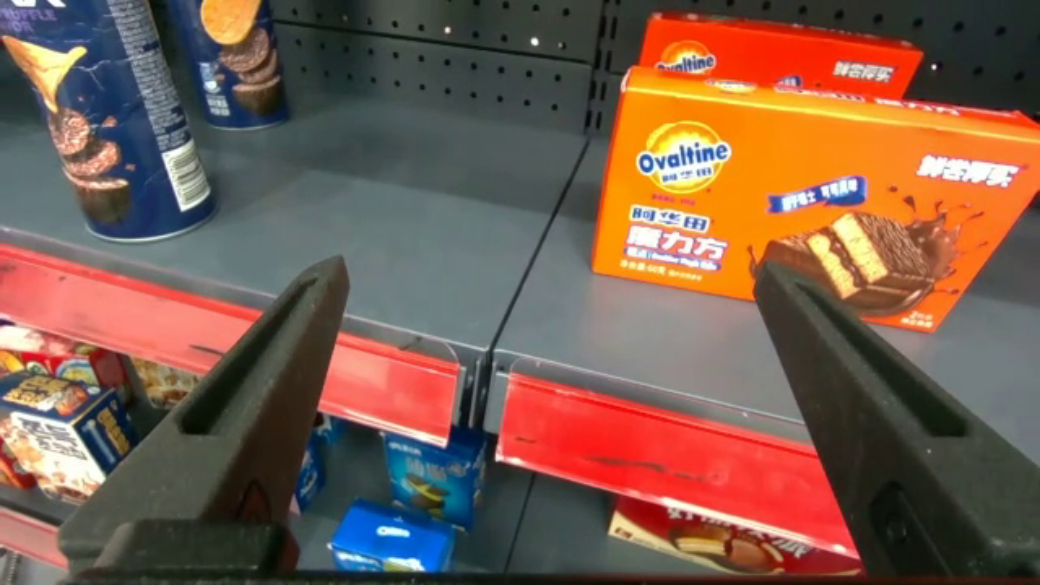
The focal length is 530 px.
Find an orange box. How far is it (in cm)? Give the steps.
Pixel: (767, 54)
Edge pixels: (646, 40), (914, 68)
Apparent size = sqrt((914 - 646)^2 + (68 - 40)^2) = 269 px
Real size: about 16.9 cm
Distance = focal length * real size / apparent size = 530 * 16.9 / 269 = 33.3 cm
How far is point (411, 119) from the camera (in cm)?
45.8
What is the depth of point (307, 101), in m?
0.479
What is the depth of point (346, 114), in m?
0.458
